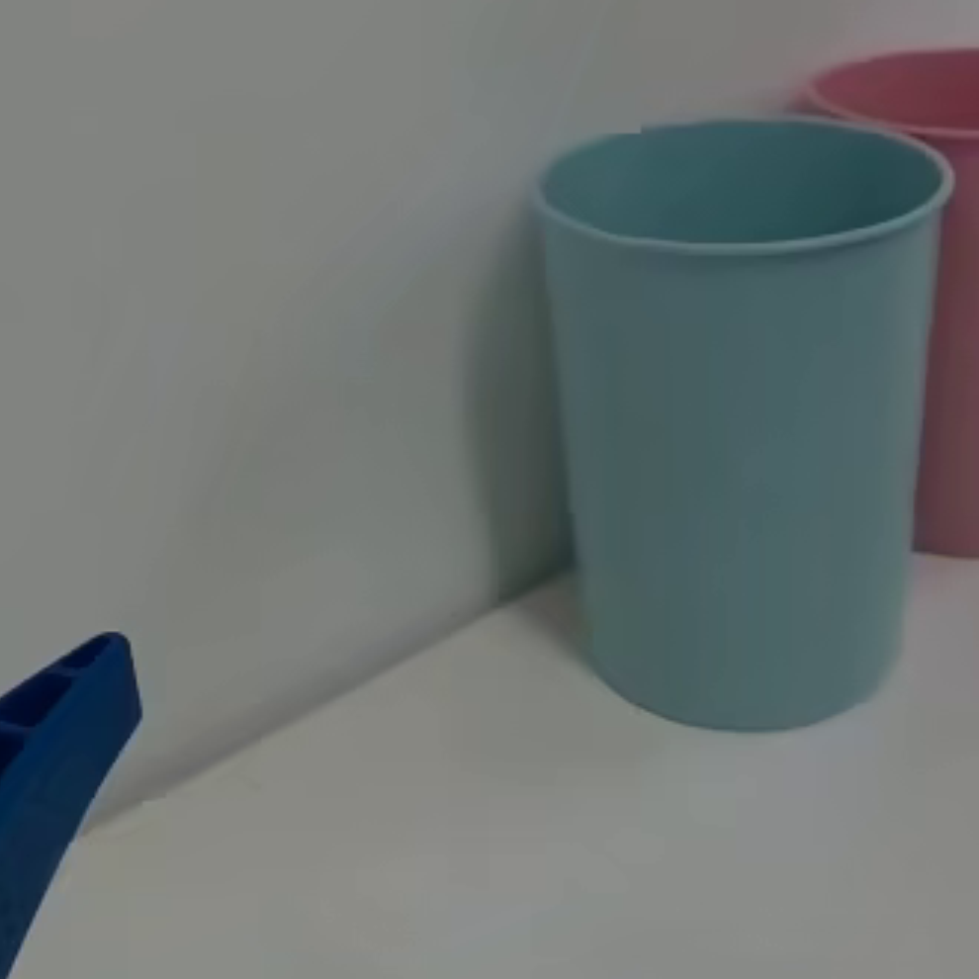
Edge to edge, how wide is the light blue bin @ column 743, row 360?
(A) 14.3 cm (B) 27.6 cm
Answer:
A
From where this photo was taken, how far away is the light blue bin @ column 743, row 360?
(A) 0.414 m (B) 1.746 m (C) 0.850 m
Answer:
A
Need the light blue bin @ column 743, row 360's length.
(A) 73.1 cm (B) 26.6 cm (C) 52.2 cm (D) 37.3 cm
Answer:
B
